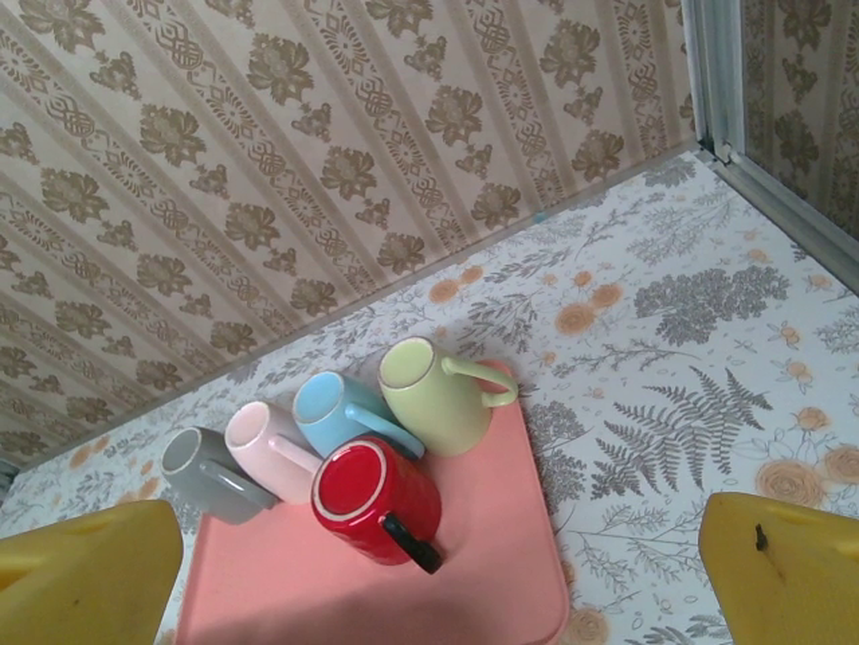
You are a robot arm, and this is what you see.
- The red mug at pixel (373, 500): how long? Roughly is fine.
- approximately 113 mm
- Can you estimate how wide the red mug at pixel (373, 500) actually is? Roughly is fine.
- approximately 80 mm
- How far from the pink tray at pixel (273, 581) is the red mug at pixel (373, 500)? Roughly is fine.
- approximately 183 mm
